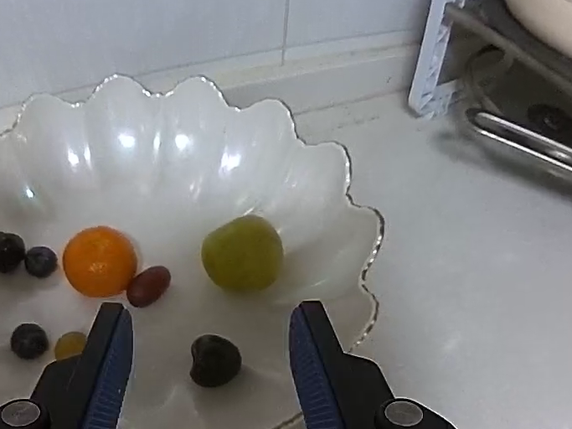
Prompt: How wide do my fingers need to spread to hold the green fruit? In cm, please. Return JSON.
Response: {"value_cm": 4.7}

Prompt: Range to the blueberry @ column 4, row 249? In cm, please. Return JSON.
Response: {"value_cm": 31.3}

Prompt: Work out how far the bright orange mandarin is from the camera's viewpoint. In cm, please. Return JSON.
Response: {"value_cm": 29.7}

Prompt: what's the real distance the green fruit @ column 242, row 252 to the bright orange mandarin @ column 98, row 256
In cm, please. Return JSON.
Response: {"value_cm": 8.4}

